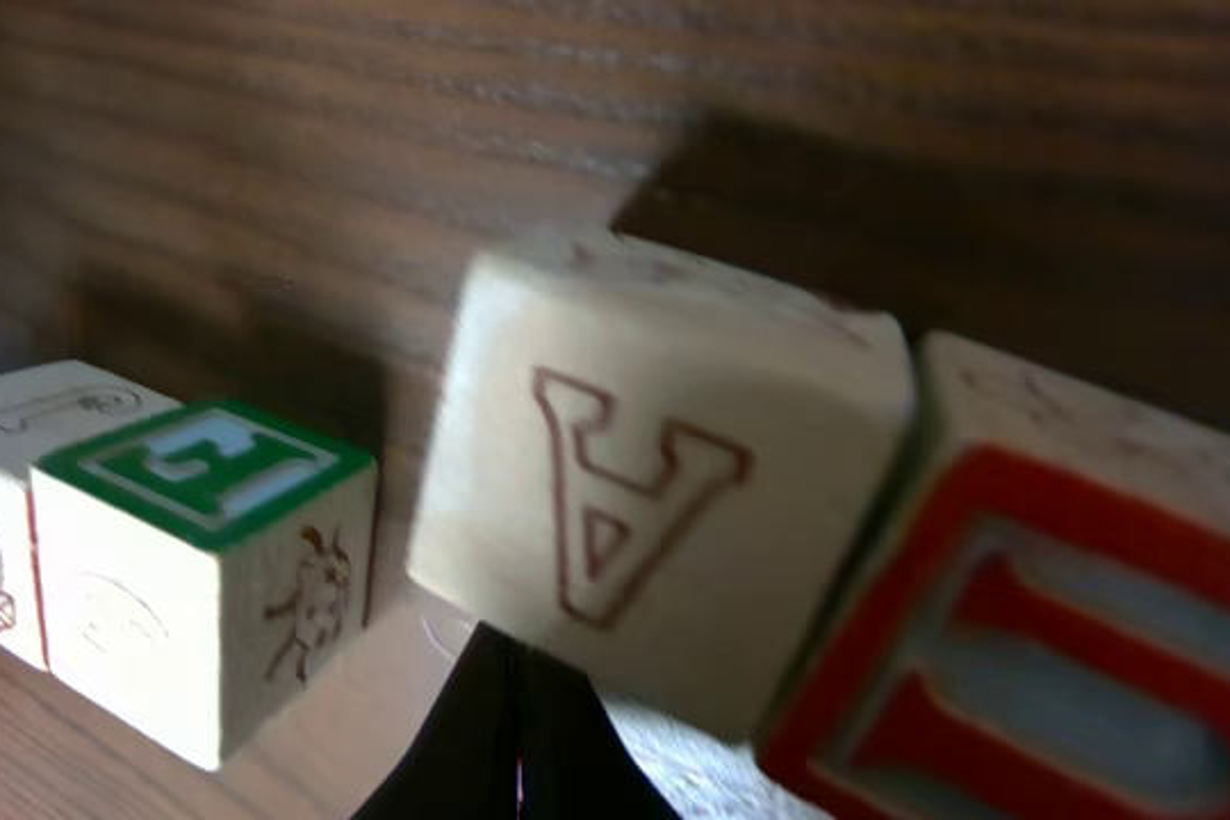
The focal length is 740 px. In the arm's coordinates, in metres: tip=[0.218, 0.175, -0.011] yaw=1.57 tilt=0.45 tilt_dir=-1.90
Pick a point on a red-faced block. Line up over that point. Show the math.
Red-faced block: at (1019, 686)
Spot straight below the gripper: (519, 660)
Gap right in the picture ~ 0.047 m
Gap up in the picture ~ 0.031 m, ignoring height (the point only appears below the landing spot because of the viewpoint)
Picture right, in the arm's axes = (cos(yaw), sin(yaw)) = (cos(1.57), sin(1.57)) = (0.001, 1.000)
Picture up, in the arm's axes = (-sin(yaw), cos(yaw)) = (-1.000, 0.001)
Move = gap right * picture right + gap up * picture up = 0.047 * (0.001, 1.000) + 0.031 * (-1.000, 0.001) = (-0.031, 0.047) m
New position = tip + move = (0.218, 0.175) + (-0.031, 0.047) = (0.187, 0.222) m
Length of the move = sqrt((-0.031)**2 + 0.047**2) = 0.056 m
Already lined up (within 0.02 m)? 0.056 >= 0.02, so no
